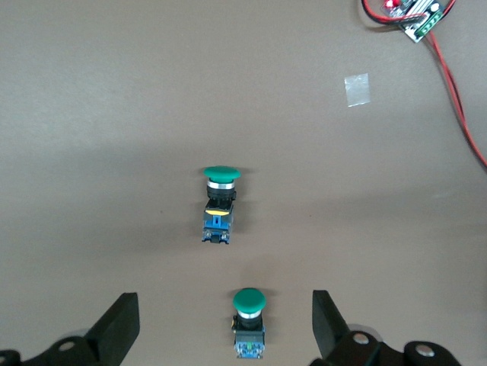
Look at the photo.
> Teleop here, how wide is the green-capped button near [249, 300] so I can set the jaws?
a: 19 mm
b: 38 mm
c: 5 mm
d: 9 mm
b
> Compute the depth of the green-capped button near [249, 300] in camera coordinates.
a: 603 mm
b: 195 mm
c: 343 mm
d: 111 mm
c
